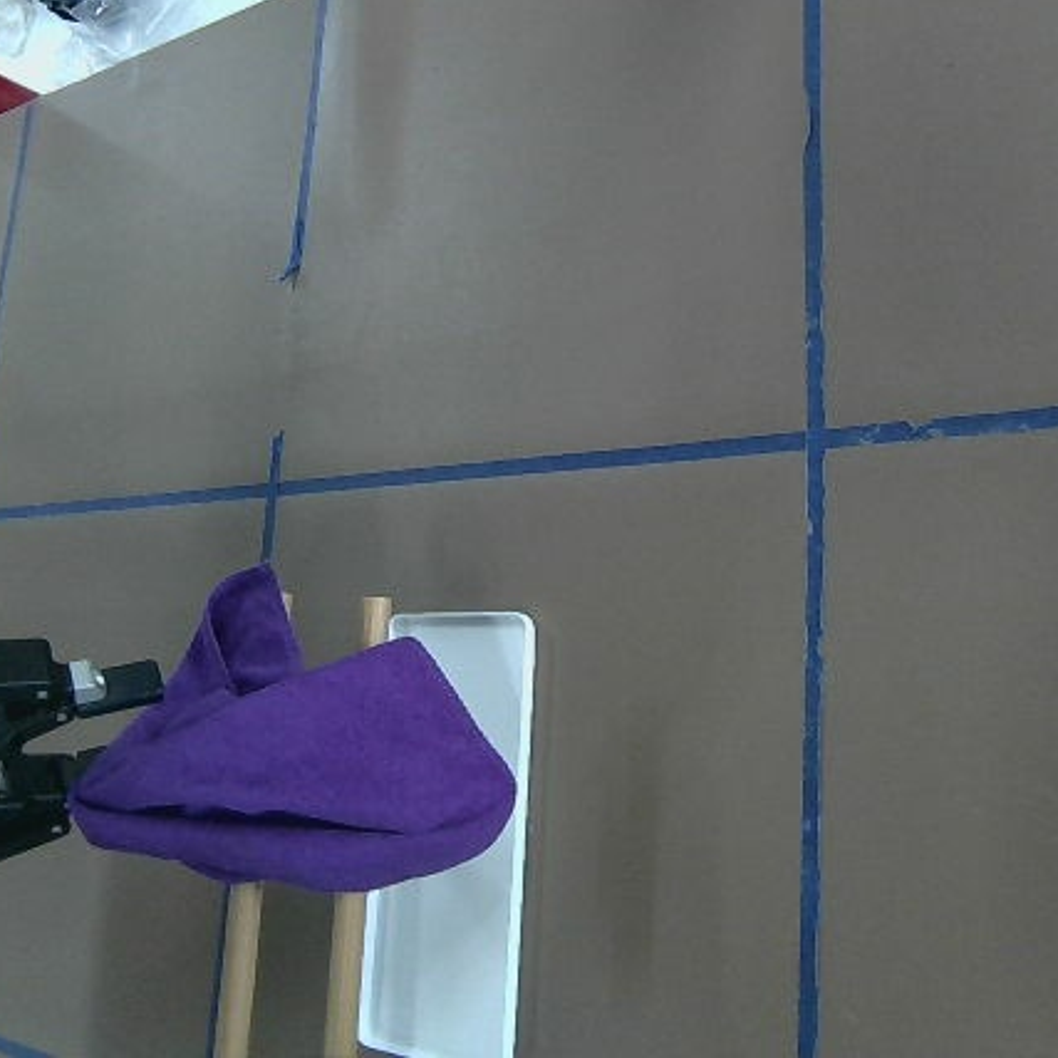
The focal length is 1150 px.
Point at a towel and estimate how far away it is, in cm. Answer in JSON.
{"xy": [345, 774], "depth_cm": 53.7}
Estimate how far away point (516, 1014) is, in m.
0.609
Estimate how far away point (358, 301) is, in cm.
79.0
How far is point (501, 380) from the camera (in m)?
0.705
